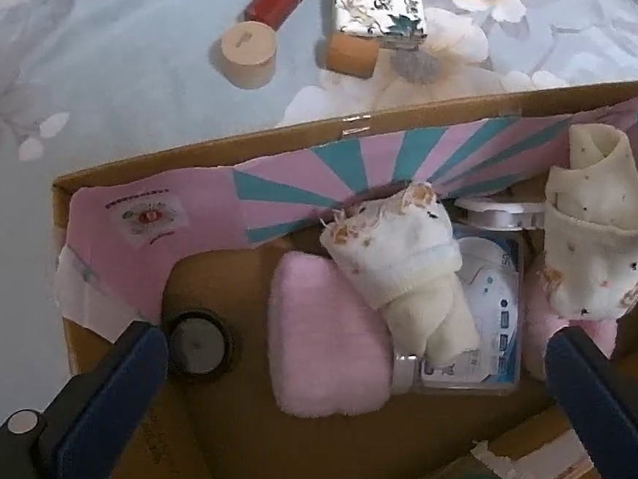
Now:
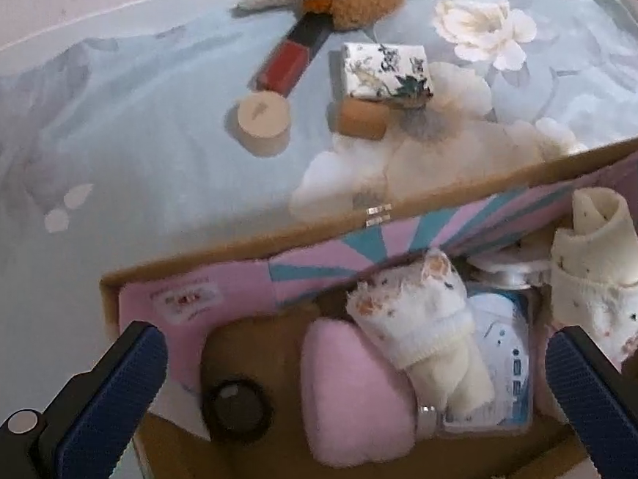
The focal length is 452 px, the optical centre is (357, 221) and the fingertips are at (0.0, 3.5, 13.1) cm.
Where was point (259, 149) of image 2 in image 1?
[242, 80]
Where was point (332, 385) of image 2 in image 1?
[302, 326]
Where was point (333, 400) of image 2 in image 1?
[302, 342]
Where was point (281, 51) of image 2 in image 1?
out of view
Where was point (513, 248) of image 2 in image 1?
[505, 194]
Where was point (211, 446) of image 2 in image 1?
[166, 388]
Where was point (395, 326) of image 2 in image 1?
[372, 257]
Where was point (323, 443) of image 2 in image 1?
[289, 390]
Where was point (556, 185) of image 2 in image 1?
[553, 119]
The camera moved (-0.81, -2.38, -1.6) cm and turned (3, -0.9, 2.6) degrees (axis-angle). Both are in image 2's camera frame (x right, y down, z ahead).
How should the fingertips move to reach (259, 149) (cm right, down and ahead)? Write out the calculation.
Match in image 1: (242, 80)
Lens distortion: too large to triangulate
Depth by eye ≈ 28.6 cm
Right of the camera ≈ -6.4 cm
Down from the camera ≈ -4.7 cm
From the fingertips = (right, down, depth) − fingertips = (-6.4, -4.7, 28.6) − (0.0, 3.5, 13.1) = (-6.4, -8.2, 15.5) cm
If I closed now, would that point be between the fingertips? no
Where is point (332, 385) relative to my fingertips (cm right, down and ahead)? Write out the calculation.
Match in image 1: (302, 326)
Lens distortion: too large to triangulate
Depth by eye ≈ 21.6 cm
Right of the camera ≈ -1.2 cm
Down from the camera ≈ 8.2 cm
From the fingertips = (right, down, depth) − fingertips = (-1.2, 8.2, 21.6) − (0.0, 3.5, 13.1) = (-1.2, 4.7, 8.5) cm
If I closed now, would that point be between the fingertips? no
